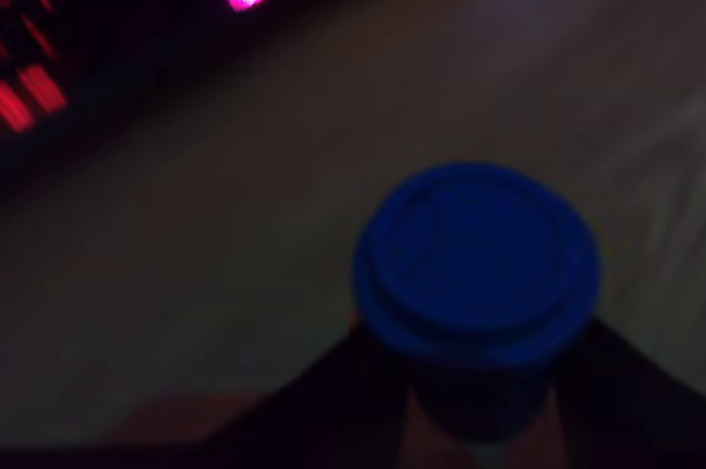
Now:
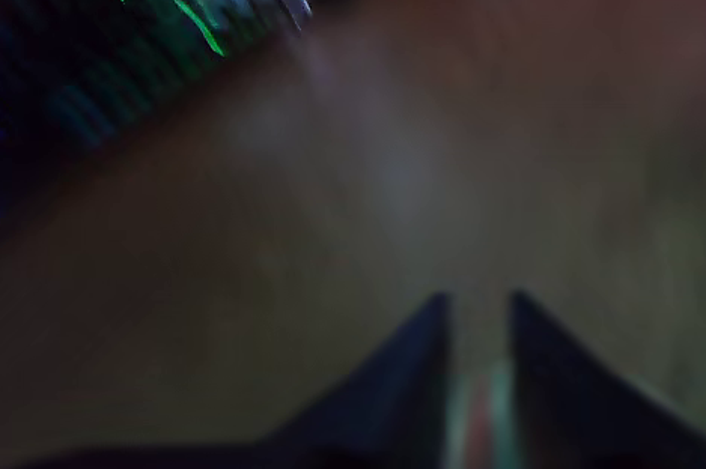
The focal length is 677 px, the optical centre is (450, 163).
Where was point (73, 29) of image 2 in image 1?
out of view
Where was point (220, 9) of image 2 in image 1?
out of view
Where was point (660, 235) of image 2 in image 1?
out of view
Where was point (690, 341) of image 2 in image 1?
out of view
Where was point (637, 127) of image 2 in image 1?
out of view
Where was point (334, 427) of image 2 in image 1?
on the gripper
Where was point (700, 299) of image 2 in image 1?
out of view
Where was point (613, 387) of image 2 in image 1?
on the gripper
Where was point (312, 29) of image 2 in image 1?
out of view
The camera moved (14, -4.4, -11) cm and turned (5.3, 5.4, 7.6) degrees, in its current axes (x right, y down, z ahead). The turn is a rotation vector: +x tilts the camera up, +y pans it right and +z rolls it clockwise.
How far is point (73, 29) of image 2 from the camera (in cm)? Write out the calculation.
Same point in image 1: out of view, so can't triangulate
Estimated depth ≈ 39.3 cm
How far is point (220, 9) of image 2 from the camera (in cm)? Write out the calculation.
Same point in image 1: out of view, so can't triangulate
Estimated depth ≈ 42.3 cm
